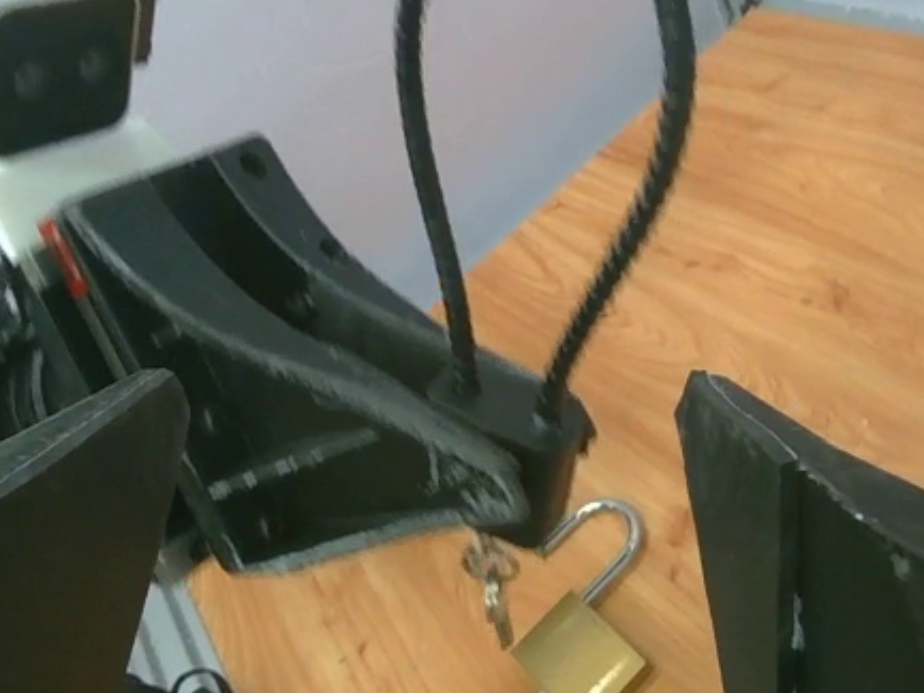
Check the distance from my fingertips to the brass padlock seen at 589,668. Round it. The brass padlock seen at 589,668 is 40 centimetres away.
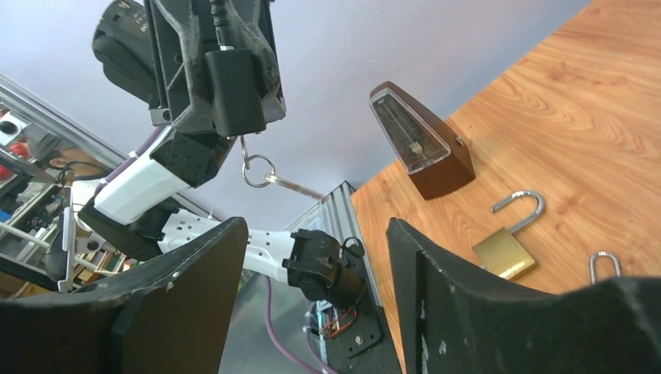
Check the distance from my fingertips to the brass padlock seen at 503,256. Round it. The brass padlock seen at 503,256 is 35 centimetres away.
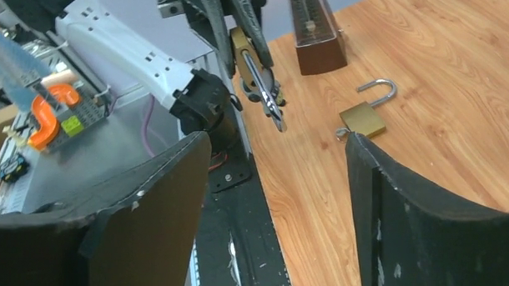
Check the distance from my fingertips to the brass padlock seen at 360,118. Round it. The brass padlock seen at 360,118 is 44 centimetres away.
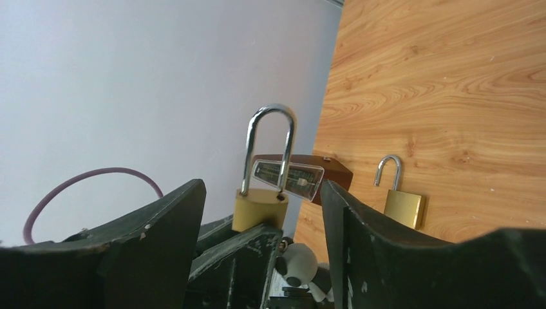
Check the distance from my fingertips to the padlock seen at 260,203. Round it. The padlock seen at 260,203 is 1 centimetre away.
